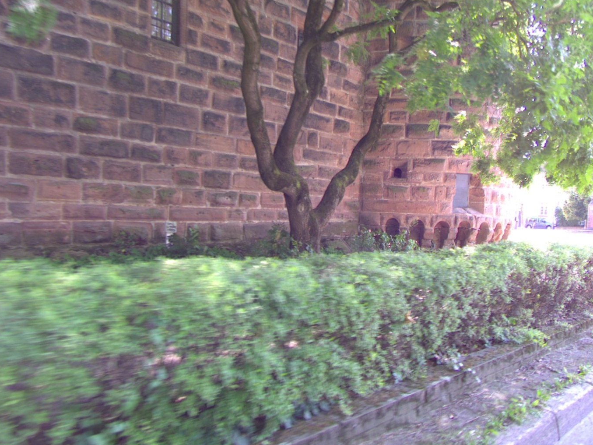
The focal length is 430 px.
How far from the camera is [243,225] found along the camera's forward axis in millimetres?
10188

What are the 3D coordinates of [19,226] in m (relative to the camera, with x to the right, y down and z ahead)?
(-4.63, 0.06, 7.29)

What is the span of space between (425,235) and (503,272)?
8.93m

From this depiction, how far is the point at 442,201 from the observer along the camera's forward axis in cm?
1242

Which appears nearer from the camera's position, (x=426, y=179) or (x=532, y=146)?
(x=532, y=146)

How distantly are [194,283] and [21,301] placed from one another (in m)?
2.43

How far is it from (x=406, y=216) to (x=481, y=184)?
2.48m

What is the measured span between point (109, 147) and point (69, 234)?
1.68 meters

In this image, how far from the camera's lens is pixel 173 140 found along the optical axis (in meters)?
8.96

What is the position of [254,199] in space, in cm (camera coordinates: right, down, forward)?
(-99, -52, 1029)

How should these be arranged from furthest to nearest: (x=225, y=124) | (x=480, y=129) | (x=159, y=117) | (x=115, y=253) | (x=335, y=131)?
(x=335, y=131) → (x=225, y=124) → (x=159, y=117) → (x=115, y=253) → (x=480, y=129)

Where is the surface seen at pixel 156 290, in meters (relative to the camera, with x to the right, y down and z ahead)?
(-2.09, 0.98, 6.49)

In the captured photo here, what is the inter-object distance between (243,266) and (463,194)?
25.4 feet

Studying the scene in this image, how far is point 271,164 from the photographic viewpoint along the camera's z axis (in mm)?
7492

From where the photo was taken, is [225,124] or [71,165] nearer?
[71,165]

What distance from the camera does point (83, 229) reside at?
787 cm

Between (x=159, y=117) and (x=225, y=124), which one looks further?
(x=225, y=124)

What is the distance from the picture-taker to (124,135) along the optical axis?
8326 mm

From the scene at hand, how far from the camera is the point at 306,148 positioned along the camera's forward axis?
446 inches

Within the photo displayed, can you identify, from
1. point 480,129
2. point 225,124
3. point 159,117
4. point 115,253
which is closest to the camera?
point 480,129

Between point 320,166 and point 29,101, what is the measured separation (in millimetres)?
6769

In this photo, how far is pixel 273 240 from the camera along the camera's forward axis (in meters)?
8.75

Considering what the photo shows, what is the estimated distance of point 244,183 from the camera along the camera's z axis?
10.1 meters
